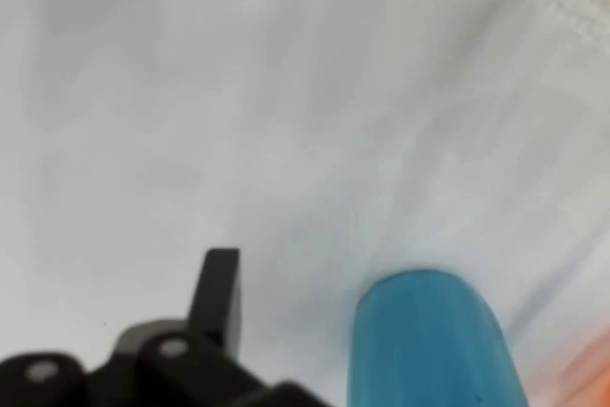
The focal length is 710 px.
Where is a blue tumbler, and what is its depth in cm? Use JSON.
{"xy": [436, 391], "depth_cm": 21.0}
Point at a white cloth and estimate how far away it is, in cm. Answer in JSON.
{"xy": [176, 54], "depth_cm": 22.5}
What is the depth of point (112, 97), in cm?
23.4
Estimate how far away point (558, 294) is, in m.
0.274
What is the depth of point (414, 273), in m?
0.268
